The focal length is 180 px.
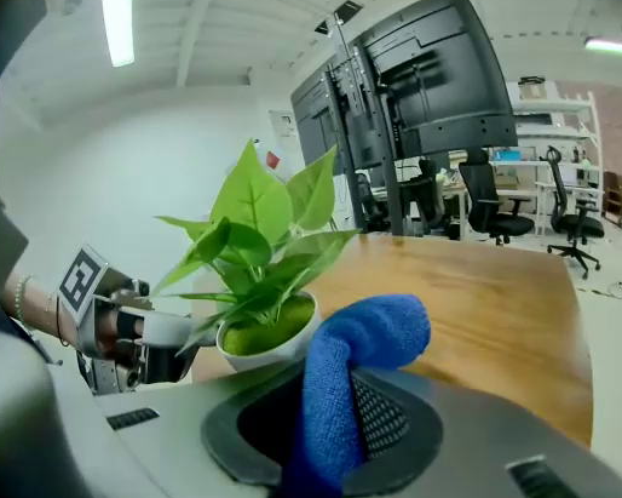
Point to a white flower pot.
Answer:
[257,349]

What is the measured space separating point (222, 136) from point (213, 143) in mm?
136

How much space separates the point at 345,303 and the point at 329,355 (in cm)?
21.2

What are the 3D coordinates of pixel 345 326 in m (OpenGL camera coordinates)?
(0.020, -0.045, -0.099)

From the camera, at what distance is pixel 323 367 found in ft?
0.268

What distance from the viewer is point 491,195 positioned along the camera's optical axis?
128.8 cm

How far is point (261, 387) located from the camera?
0.213ft

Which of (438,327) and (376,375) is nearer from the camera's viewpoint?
(376,375)

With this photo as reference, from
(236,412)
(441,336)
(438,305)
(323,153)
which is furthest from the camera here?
(323,153)

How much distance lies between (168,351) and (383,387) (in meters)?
0.224

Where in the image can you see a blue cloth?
[353,361]

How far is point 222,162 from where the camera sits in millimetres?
1975

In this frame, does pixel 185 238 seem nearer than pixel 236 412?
No

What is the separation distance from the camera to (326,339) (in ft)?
0.310

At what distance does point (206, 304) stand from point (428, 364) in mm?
498

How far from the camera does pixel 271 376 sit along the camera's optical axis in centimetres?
7.5

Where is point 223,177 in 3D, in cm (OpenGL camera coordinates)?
(-101.3, 83.1, -200.0)

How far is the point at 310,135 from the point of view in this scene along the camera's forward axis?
3.718 ft

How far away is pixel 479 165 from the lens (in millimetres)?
1318
